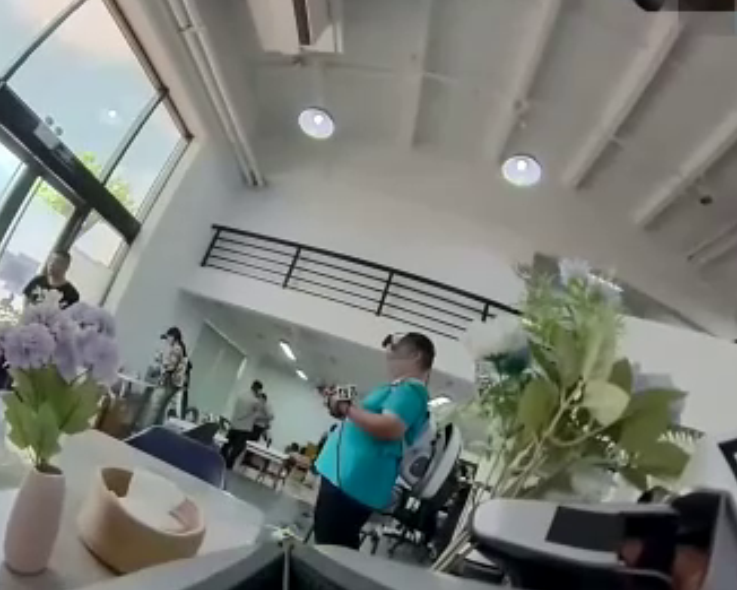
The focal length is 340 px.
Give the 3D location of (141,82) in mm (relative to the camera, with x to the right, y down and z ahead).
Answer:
(-2879, -3144, 3877)

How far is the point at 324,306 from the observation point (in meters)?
5.616

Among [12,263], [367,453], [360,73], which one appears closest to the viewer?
[367,453]

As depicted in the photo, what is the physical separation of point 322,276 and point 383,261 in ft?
3.542

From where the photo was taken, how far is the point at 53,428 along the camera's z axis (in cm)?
22.8

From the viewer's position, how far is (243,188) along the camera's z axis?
652.6 cm

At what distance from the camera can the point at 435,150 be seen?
6.857 metres

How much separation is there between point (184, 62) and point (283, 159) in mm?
2846

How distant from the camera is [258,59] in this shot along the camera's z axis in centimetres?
529.3

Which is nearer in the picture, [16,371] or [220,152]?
[16,371]

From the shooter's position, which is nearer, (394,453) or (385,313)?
(394,453)

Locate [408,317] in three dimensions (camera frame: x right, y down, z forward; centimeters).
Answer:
(65.5, 36.2, 577.3)

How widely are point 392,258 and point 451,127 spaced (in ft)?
8.761

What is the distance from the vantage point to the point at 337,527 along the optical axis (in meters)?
1.507

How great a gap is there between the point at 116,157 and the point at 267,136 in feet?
12.099

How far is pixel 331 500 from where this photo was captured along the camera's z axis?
1.545 m

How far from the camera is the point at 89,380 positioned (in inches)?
10.68

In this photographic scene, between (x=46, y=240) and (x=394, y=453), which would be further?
(x=46, y=240)

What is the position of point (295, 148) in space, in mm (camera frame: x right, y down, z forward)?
(-1381, -3047, 6891)

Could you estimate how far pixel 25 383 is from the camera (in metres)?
0.225

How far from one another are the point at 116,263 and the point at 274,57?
4220 mm

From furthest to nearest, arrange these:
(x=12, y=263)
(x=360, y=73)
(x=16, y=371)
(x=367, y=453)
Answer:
(x=360, y=73) > (x=12, y=263) > (x=367, y=453) > (x=16, y=371)

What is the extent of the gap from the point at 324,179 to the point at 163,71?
11.062ft
